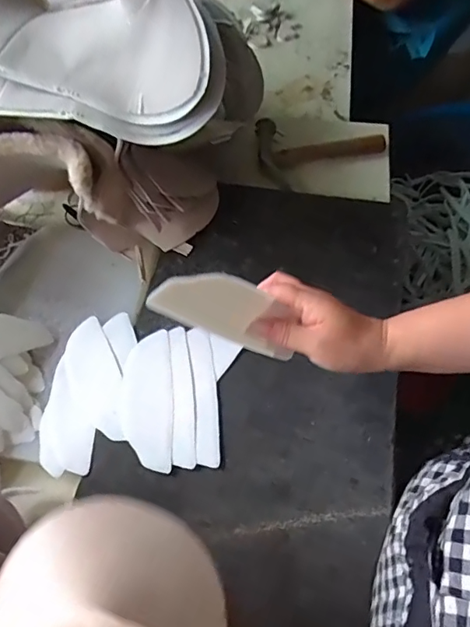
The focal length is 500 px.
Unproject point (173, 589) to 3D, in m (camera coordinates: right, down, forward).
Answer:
(-0.042, 0.191, 0.347)

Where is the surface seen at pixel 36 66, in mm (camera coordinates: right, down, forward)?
(-201, -250, 507)

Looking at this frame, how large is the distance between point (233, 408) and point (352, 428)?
0.12 m

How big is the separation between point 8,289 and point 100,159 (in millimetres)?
199

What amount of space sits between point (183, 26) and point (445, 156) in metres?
0.65

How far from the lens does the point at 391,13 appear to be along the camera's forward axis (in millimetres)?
894

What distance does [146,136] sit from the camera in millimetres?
505

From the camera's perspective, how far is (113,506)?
0.38 meters

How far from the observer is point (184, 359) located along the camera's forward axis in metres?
0.55

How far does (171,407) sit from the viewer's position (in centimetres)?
52.5

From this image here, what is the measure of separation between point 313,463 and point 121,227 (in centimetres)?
35.4

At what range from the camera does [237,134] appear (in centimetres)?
63.0

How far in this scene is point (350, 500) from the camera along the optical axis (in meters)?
0.47

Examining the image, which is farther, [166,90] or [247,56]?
[247,56]

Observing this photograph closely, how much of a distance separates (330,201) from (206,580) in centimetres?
47.3

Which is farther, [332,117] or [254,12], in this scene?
[254,12]

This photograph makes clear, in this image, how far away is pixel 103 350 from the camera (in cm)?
55.9

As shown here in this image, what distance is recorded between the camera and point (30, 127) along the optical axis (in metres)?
0.55

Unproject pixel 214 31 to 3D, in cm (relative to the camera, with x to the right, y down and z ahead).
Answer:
(-1.9, -26.2, 46.5)

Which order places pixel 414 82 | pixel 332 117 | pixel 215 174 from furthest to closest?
pixel 414 82 → pixel 332 117 → pixel 215 174

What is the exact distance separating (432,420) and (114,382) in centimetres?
37.4

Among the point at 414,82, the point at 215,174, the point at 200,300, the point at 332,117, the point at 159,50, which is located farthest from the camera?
the point at 414,82

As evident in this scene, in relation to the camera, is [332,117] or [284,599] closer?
[284,599]
